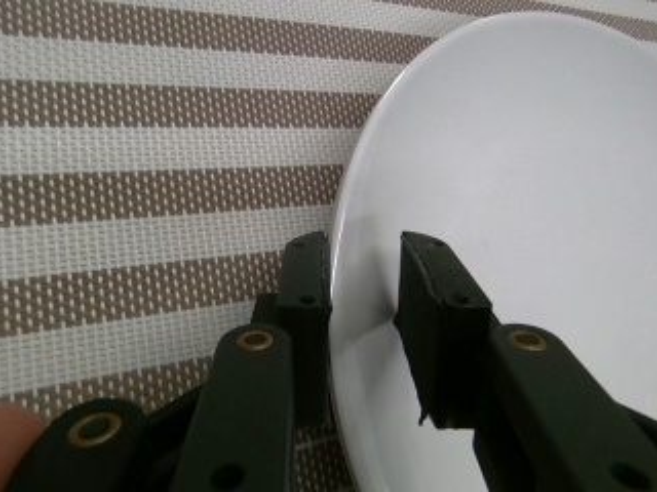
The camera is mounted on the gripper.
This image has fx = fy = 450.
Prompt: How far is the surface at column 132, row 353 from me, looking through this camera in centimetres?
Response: The camera is 9.7 centimetres from the surface at column 132, row 353.

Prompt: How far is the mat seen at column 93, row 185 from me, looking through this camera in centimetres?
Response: The camera is 10.0 centimetres from the mat seen at column 93, row 185.

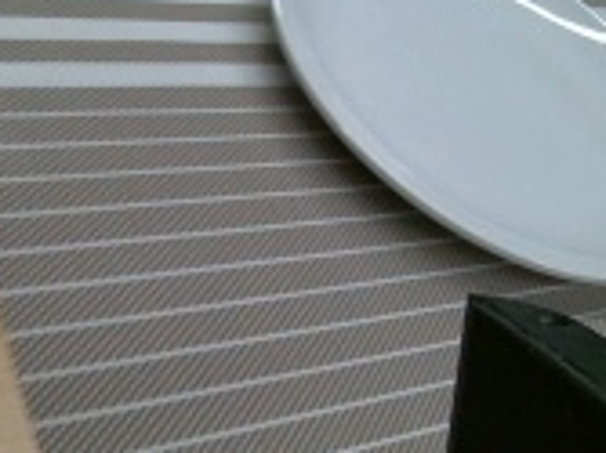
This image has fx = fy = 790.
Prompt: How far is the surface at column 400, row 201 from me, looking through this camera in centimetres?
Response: The camera is 30.1 centimetres from the surface at column 400, row 201.

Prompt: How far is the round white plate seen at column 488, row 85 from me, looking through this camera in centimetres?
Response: The camera is 37.1 centimetres from the round white plate seen at column 488, row 85.

